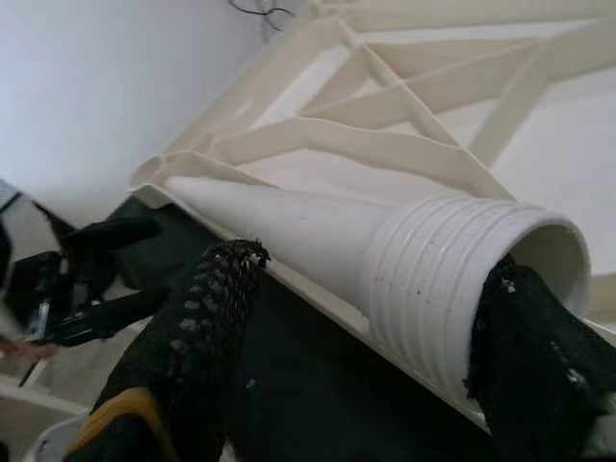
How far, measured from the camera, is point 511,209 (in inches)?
2.90

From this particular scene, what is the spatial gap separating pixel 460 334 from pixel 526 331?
0.011 metres

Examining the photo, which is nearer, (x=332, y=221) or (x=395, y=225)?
(x=395, y=225)

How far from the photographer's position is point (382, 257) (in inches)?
3.21

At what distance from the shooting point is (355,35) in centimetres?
40.1

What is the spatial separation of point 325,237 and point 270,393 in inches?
5.35

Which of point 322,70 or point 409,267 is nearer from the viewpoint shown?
point 409,267

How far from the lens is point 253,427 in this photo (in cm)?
20.9

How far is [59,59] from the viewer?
819 millimetres

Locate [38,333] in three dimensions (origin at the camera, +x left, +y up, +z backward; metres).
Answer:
(0.167, -0.067, -0.238)

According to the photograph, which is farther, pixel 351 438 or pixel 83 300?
pixel 83 300

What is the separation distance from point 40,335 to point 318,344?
0.171 metres

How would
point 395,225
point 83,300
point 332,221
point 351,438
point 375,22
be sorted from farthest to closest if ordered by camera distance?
point 375,22 > point 83,300 > point 351,438 > point 332,221 > point 395,225

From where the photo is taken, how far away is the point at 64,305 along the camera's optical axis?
25.1 cm

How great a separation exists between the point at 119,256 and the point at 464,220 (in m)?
0.292

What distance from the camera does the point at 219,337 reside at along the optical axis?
0.068m

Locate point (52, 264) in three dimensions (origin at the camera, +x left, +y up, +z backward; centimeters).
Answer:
(17.1, -2.6, -25.8)

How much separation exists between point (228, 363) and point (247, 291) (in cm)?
2.1

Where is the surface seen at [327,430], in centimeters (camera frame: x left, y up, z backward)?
(-0.9, -10.1, -18.9)

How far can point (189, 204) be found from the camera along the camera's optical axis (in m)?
0.259

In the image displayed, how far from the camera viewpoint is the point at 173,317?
66 millimetres

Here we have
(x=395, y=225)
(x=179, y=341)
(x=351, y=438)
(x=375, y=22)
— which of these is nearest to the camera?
(x=179, y=341)

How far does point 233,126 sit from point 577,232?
14.33 inches
